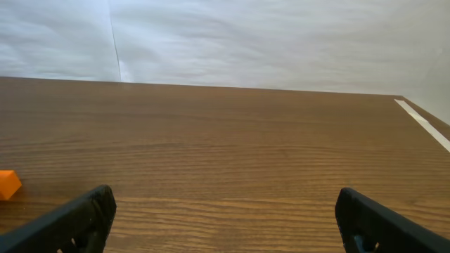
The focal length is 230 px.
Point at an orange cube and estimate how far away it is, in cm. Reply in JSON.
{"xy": [11, 183], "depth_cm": 29.1}
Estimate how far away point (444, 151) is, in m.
0.448
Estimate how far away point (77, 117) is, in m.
0.455
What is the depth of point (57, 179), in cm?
32.1
